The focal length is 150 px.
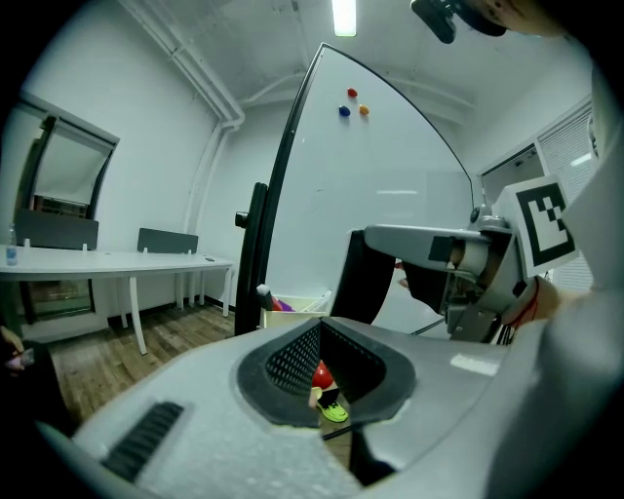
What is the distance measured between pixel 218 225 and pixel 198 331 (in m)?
1.357

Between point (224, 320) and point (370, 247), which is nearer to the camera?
point (370, 247)

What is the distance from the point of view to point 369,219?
0.950 ft

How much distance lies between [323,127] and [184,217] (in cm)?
223.3

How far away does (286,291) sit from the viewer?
23.2 centimetres

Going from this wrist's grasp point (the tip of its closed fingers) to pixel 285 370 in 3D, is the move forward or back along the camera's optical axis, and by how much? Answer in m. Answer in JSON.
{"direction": "back", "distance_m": 0.047}

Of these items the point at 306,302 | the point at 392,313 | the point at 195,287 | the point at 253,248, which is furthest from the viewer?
the point at 195,287

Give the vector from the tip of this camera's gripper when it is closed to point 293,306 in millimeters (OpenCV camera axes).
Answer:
(-43, 45, 121)

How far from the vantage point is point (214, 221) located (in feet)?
5.937

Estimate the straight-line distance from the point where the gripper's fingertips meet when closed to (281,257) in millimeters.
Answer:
138

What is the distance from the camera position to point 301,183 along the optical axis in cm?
23.6

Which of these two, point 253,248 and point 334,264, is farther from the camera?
point 334,264

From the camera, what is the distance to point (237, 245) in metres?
1.776

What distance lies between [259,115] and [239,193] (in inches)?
55.09

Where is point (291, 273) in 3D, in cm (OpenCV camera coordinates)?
(-4.0, 4.3, 23.5)

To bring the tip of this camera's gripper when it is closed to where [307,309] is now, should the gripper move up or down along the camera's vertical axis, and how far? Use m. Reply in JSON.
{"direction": "down", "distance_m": 0.050}

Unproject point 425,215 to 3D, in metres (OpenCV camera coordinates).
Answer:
(0.337, -0.095, 0.386)

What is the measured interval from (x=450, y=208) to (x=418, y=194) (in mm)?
295

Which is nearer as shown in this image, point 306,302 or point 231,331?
point 306,302

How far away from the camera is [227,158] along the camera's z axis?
182.6 centimetres

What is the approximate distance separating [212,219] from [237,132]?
1469 mm

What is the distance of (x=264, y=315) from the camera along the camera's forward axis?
0.162 m

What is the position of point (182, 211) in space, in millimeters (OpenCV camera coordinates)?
(-1754, -463, 1531)

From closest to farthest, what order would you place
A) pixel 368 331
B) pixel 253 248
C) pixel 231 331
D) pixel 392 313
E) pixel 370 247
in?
pixel 368 331
pixel 370 247
pixel 253 248
pixel 392 313
pixel 231 331

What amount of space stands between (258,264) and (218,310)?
2241mm

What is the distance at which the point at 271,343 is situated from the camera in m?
0.067

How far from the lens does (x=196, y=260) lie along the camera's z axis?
4.359ft
